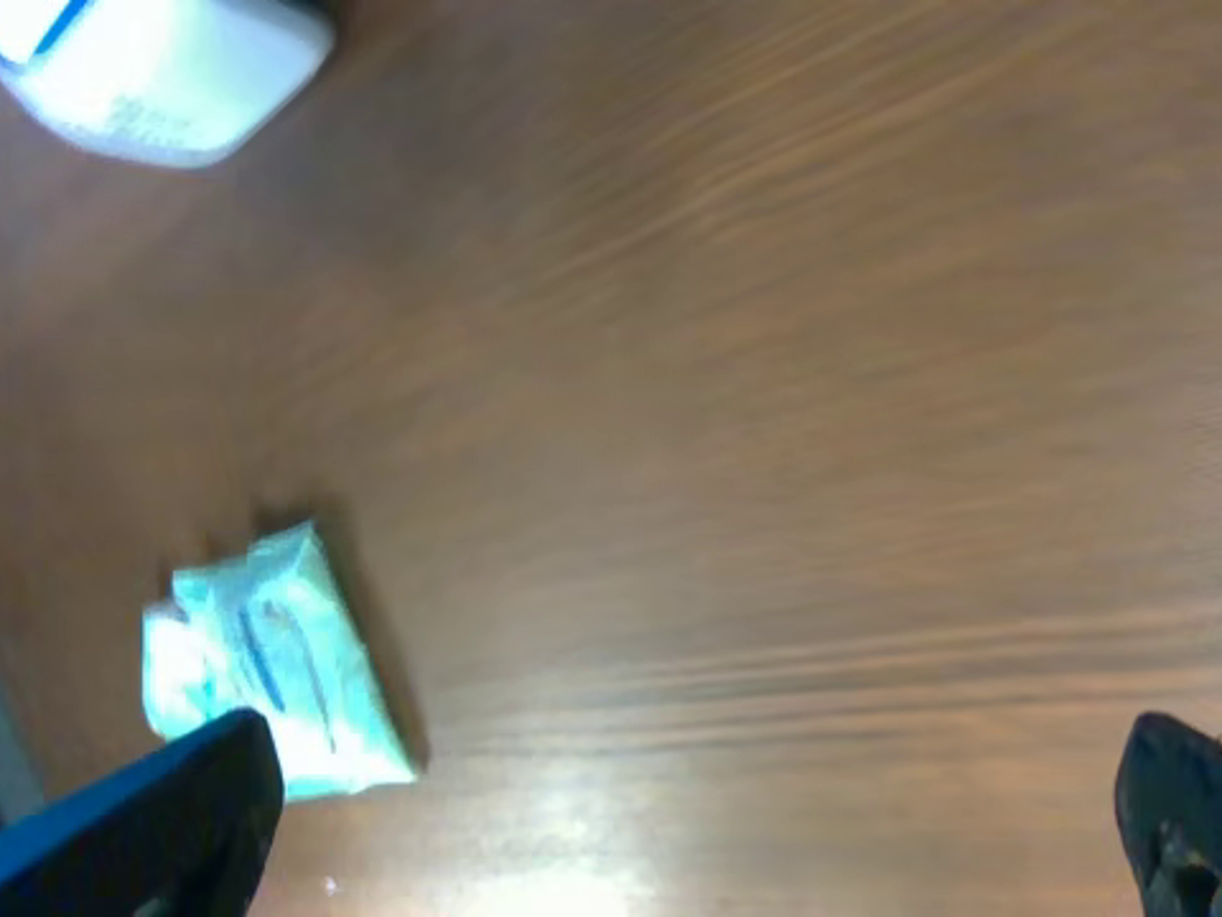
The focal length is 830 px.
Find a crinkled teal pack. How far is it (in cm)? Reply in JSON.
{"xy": [255, 648], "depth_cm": 34.9}
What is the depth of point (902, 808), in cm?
28.1
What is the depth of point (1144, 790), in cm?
9.0
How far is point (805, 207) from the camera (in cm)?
24.2
